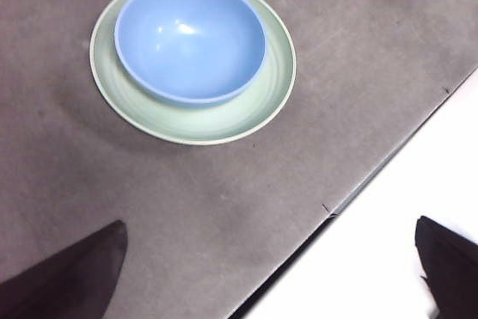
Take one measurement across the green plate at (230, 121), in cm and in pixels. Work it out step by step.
Actual size ≈ 20.3 cm
Edge pixels: (90, 59), (295, 59)
Size in pixels = 295 - 90 = 205 px
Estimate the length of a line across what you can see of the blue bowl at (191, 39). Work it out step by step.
Actual size ≈ 14.5 cm
Edge pixels: (115, 41), (265, 41)
Size in pixels = 265 - 115 = 150 px
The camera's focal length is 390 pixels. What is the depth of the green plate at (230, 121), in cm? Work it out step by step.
Distance = focal length * actual size / size in pixels = 390 * 20.3 / 205 = 38.6 cm
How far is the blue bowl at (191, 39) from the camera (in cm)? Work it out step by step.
Distance = focal length * actual size / size in pixels = 390 * 14.5 / 150 = 37.7 cm
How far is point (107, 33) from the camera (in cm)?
39.0
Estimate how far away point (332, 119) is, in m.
0.423
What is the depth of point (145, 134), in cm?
37.3
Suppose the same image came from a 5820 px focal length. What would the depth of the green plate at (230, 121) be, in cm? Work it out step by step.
Distance = focal length * actual size / size in pixels = 5820 * 20.3 / 205 = 576.3 cm
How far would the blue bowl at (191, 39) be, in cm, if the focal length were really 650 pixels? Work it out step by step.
Distance = focal length * actual size / size in pixels = 650 * 14.5 / 150 = 62.8 cm
